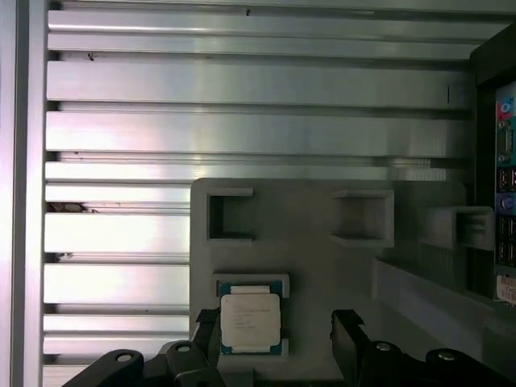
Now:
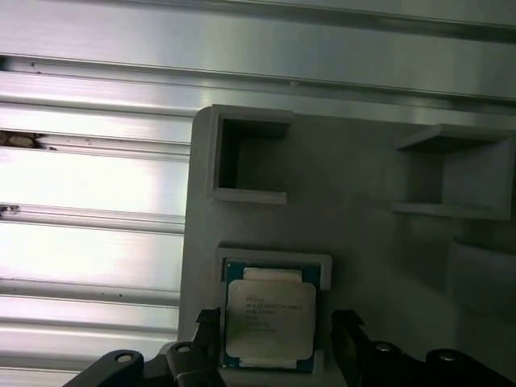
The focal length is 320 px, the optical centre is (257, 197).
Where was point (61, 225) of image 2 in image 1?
[103, 264]
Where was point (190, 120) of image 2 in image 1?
[189, 186]
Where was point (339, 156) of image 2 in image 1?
[291, 206]
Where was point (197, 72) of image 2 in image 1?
[190, 153]
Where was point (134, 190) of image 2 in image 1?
[152, 237]
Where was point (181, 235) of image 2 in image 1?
[187, 266]
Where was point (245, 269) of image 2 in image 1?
[231, 287]
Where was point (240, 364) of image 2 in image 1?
[232, 351]
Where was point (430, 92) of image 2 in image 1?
[353, 155]
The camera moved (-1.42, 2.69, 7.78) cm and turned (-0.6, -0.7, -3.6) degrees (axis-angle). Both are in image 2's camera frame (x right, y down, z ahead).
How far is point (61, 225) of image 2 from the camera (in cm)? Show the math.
In image 1: (103, 264)
Lens distortion: small
Corrected for the turn = (103, 264) rotated by (0.6, 0.7, 3.6) degrees = (104, 251)
Disparity in x = 104 − 61 = 43 px
Pixels from centre = 104 − 257 = -153 px
Depth = (focal length × move right − pixels from centre × move ahead) ÷ disparity = (320 × (-1.42) − (-153) × 7.78) ÷ 43 = (-454.4 − (-1190.34)) ÷ 43 = 735.94 ÷ 43 = 17.1 cm
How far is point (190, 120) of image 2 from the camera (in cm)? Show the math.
In image 1: (189, 186)
Lens distortion: small
Corrected for the turn = (189, 186) rotated by (0.6, 0.7, 3.6) degrees = (194, 179)
Disparity in y = 179 − 120 = 59 px
Pixels from centre = 179 − 197 = -18 px
Depth = (focal length × move down − pixels from centre × move ahead) ÷ disparity = (320 × 2.69 − (-18) × 7.78) ÷ 59 = (860.8 − (-140.04)) ÷ 59 = 1000.84 ÷ 59 = 17.0 cm
